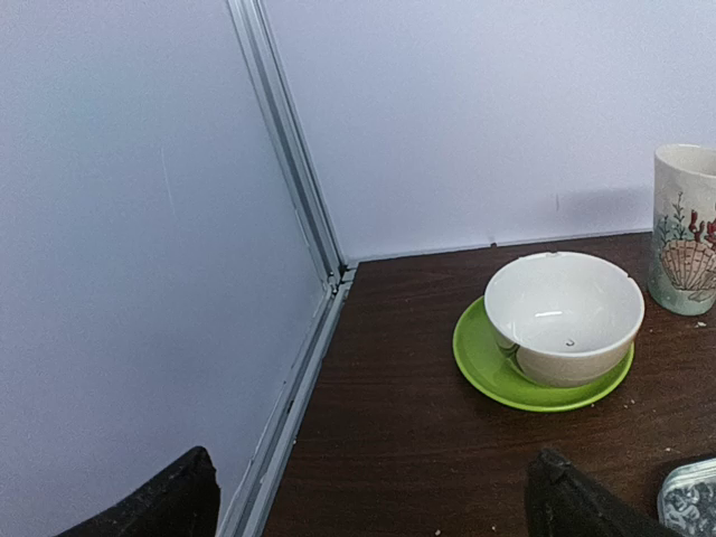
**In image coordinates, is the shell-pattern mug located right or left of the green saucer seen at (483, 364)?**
Right.

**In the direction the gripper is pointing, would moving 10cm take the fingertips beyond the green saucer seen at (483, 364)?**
No.

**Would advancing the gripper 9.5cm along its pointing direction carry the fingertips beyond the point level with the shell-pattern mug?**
No.

